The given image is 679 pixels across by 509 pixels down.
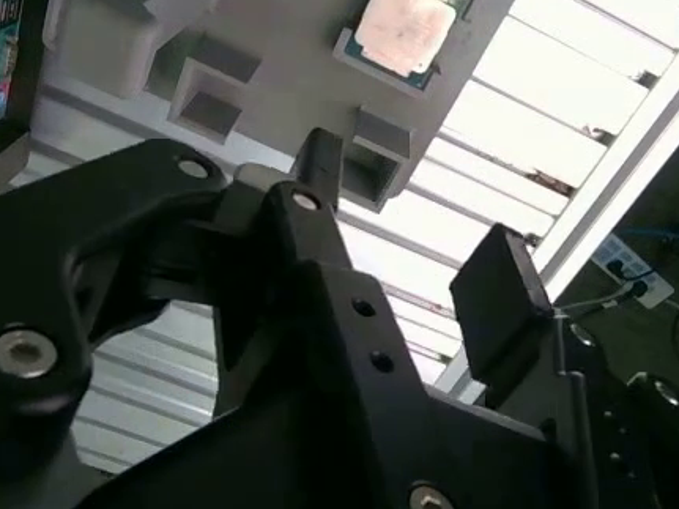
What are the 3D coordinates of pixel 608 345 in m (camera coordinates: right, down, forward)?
(0.646, 0.219, 1.467)

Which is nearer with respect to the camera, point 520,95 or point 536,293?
point 536,293

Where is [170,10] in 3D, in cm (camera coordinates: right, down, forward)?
(-6.8, -9.9, 25.1)

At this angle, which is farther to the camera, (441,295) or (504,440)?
(441,295)

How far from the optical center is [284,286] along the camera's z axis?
9.3 centimetres

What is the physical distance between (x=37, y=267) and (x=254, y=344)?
0.108 ft

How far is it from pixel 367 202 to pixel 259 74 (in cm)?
9.5

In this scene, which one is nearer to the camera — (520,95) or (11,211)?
(11,211)

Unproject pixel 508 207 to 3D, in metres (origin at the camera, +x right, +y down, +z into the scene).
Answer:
(0.108, -0.030, 0.393)

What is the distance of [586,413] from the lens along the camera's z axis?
0.09m

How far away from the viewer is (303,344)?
0.08 metres

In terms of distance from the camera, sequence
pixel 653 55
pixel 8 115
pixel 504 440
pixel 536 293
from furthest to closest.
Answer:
pixel 8 115, pixel 653 55, pixel 536 293, pixel 504 440

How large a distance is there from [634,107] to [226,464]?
0.35 meters

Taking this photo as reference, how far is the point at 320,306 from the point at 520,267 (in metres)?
0.07

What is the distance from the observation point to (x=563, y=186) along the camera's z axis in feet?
1.25

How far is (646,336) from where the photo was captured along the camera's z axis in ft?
4.73

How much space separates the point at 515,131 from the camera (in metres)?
0.36

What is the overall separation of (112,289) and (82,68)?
0.15 meters

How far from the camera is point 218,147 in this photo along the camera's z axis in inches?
15.13

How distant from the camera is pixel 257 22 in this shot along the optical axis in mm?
335

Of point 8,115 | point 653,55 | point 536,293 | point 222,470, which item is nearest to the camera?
point 222,470

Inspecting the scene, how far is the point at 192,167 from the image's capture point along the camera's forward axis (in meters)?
0.11

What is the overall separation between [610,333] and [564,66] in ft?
4.10
